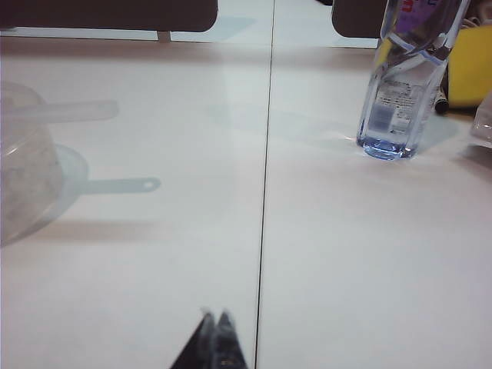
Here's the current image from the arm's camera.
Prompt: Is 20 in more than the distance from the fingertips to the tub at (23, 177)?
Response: Yes

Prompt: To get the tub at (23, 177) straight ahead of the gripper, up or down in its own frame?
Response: Down

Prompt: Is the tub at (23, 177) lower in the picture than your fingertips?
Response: No

